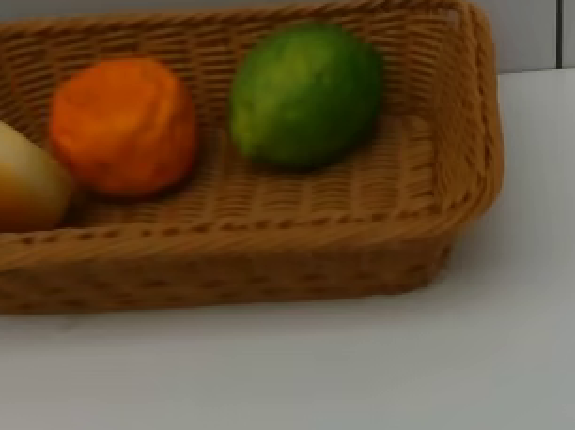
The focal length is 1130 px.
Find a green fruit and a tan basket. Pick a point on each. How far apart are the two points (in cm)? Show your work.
Green fruit: at (309, 83), depth ≈ 58.0 cm
Tan basket: at (367, 224), depth ≈ 49.0 cm
Difference in the image plane ≈ 9.1 cm
Depth difference = 58.0 - 49.0 = 9.0 cm
Total distance = sqrt(difference in the image plane^2 + depth difference^2) = sqrt(9.1^2 + 9.0^2) = 12.8 cm
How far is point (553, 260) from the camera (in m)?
0.564
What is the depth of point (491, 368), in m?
0.513
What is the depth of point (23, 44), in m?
0.655
